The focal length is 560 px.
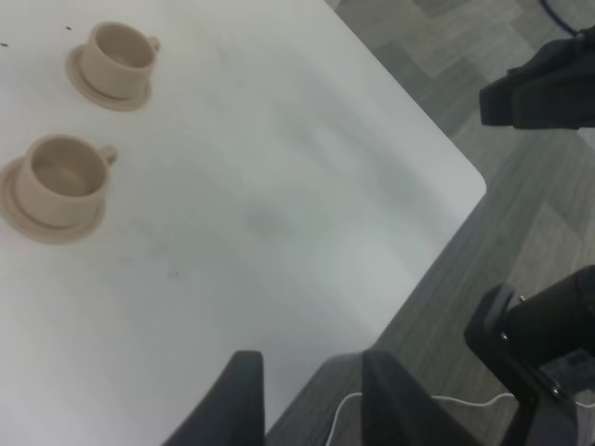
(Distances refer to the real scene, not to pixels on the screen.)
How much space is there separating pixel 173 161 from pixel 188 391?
6.94 inches

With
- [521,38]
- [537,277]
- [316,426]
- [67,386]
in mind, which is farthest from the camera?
[521,38]

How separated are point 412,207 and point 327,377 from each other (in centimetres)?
21.7

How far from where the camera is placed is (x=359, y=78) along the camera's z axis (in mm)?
626

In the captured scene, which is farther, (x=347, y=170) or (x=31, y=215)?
(x=347, y=170)

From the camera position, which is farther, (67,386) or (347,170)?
(347,170)

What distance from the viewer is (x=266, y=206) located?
46.7 centimetres

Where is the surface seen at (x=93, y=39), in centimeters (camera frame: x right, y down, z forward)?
(-14.6, -13.1, 40.8)

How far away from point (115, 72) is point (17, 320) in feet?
0.627

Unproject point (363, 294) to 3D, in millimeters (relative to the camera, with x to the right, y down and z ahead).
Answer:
(57, 61, 478)

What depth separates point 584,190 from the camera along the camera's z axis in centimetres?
218.3

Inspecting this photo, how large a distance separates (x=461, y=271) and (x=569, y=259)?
0.551 meters

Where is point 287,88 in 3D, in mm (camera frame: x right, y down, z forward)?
(-9, -131, 554)

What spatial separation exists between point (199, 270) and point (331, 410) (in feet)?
2.437

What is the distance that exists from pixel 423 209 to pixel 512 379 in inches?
7.04

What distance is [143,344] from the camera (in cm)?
36.0

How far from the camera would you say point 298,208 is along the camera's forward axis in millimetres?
486

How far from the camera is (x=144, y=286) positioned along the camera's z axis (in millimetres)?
378

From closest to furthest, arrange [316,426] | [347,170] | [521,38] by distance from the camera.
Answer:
[347,170]
[316,426]
[521,38]

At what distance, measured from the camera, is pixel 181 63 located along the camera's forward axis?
494 mm

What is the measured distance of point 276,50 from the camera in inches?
22.50

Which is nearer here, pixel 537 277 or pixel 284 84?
pixel 284 84

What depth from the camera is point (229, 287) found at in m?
0.412
